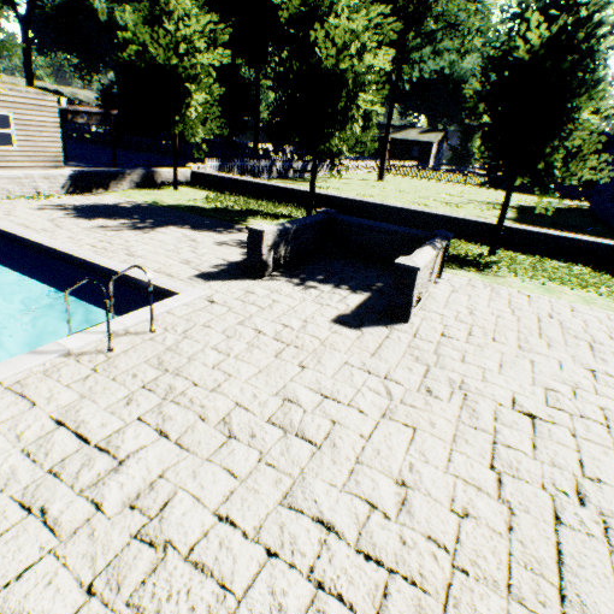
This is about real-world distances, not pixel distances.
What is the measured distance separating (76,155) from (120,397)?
29.1m

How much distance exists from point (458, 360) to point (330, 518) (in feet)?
11.2

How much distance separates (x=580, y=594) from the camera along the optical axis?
2.97 m

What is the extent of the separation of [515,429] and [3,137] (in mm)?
27539

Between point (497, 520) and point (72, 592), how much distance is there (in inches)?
127

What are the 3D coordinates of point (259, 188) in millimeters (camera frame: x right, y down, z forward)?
(-2197, -5517, 17353)

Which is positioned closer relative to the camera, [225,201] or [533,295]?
[533,295]

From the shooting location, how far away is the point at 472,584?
116 inches

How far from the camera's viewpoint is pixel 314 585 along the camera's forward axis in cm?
282

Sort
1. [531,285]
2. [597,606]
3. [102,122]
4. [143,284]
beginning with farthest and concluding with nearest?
1. [102,122]
2. [531,285]
3. [143,284]
4. [597,606]

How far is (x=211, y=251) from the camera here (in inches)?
373

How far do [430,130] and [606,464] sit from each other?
67108mm

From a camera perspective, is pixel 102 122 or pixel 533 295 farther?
pixel 102 122

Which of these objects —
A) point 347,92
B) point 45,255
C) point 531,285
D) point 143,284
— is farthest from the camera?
point 347,92

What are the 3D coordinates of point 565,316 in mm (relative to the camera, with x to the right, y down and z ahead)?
(5321, 154, 8001)

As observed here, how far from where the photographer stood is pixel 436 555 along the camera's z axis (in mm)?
3105

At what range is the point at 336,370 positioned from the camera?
5262mm

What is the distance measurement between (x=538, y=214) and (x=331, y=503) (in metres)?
25.0

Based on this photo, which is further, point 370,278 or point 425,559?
point 370,278

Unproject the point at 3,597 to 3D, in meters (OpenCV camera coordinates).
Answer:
(-1.89, 1.79, 2.55)

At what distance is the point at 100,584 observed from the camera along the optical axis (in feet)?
8.78

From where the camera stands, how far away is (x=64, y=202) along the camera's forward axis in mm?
12633

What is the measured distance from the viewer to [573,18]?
838 centimetres
